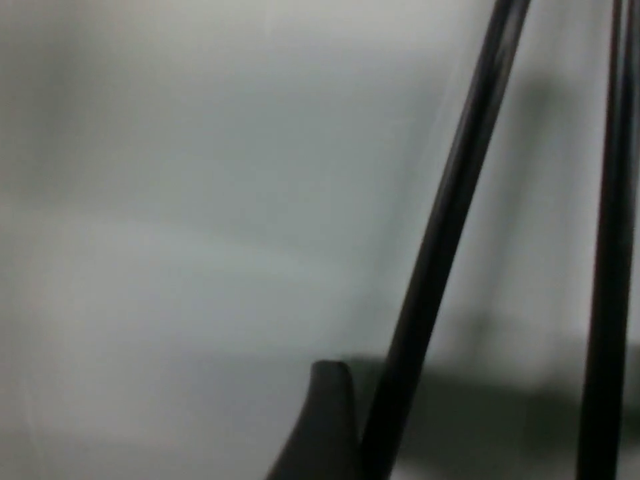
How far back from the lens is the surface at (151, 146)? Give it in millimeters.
~106 mm
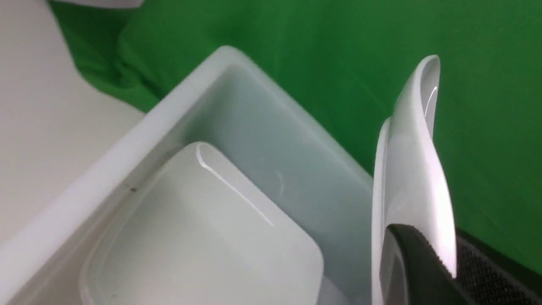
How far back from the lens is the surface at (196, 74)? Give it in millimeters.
~356 mm
